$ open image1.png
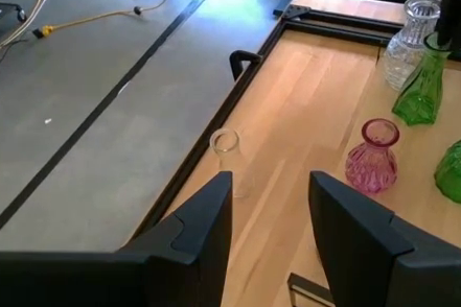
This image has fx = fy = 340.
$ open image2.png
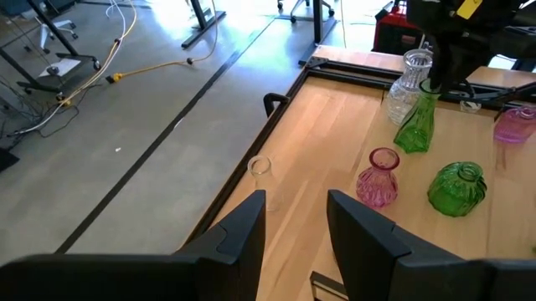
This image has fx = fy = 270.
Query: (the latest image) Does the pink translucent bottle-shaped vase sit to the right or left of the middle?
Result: Right
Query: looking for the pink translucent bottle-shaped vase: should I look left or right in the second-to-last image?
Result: Right
